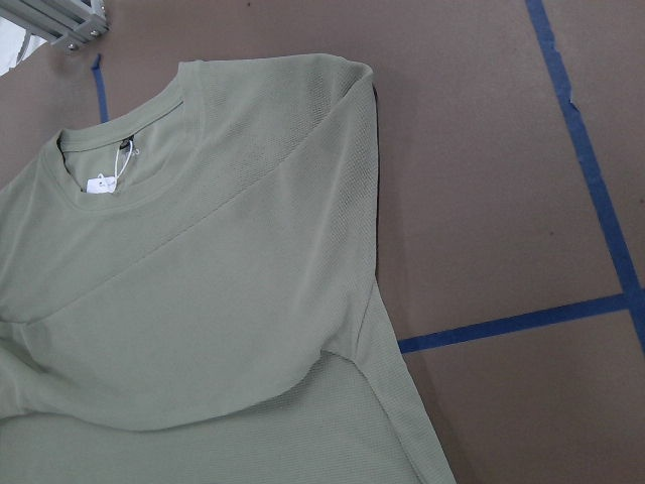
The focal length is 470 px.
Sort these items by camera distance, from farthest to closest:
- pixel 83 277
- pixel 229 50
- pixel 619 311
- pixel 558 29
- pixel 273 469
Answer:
pixel 83 277 > pixel 229 50 > pixel 273 469 > pixel 558 29 > pixel 619 311

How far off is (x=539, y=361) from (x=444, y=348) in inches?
2.33

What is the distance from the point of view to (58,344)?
0.440 metres

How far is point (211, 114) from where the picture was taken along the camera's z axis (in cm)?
40.8

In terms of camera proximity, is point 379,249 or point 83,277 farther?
point 83,277

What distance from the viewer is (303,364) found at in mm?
342

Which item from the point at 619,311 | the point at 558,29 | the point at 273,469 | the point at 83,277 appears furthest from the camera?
the point at 83,277

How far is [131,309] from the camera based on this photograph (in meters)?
0.414

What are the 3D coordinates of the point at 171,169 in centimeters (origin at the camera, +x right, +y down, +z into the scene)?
(-13.6, -6.3, 41.7)

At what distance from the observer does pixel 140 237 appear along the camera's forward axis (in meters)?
0.421

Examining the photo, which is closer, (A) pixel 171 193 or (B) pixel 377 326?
(B) pixel 377 326

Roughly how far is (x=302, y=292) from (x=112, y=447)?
228 mm

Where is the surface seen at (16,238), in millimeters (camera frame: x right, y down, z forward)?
(-316, -2, 478)

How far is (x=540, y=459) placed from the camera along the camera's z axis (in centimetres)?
29.2

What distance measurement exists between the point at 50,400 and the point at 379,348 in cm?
31.4

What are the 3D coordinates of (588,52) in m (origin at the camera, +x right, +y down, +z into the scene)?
(0.175, -0.124, 0.307)

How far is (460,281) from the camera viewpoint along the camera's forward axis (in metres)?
0.320

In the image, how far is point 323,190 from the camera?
35.9 cm

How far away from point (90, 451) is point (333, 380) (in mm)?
244

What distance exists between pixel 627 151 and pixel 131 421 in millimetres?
427

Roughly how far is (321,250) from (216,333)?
0.365 ft

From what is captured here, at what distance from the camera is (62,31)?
0.460 metres

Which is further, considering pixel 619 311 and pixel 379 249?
pixel 379 249
